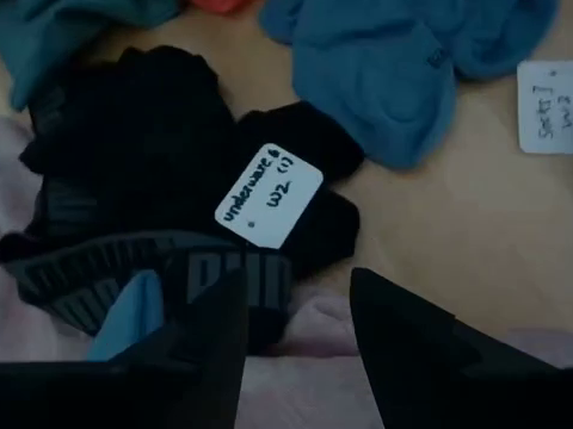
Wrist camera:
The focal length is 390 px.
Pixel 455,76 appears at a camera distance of 21.6 cm.
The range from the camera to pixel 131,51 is 25.1 cm.
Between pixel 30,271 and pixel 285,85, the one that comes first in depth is pixel 30,271.
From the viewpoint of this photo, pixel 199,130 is 20.8 cm away.
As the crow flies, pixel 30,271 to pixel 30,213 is 4.9 cm.
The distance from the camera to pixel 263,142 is 20.0 cm.
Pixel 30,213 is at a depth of 22.7 cm.
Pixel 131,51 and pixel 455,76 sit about 20.1 cm from each other.
